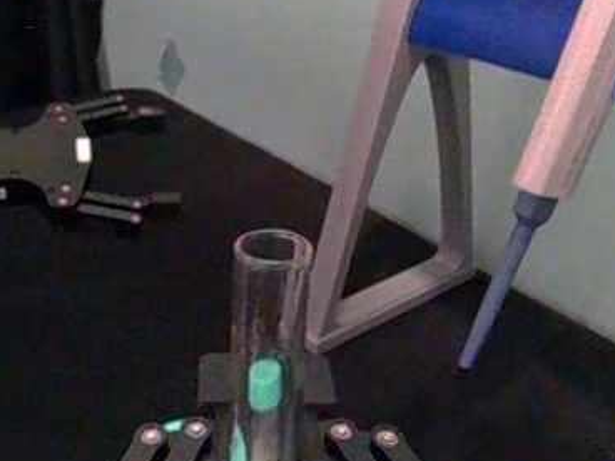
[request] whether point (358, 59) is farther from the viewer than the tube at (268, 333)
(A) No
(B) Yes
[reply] B
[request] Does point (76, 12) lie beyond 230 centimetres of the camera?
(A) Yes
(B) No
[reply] B
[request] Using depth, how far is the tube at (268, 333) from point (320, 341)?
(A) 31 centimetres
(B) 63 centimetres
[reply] A
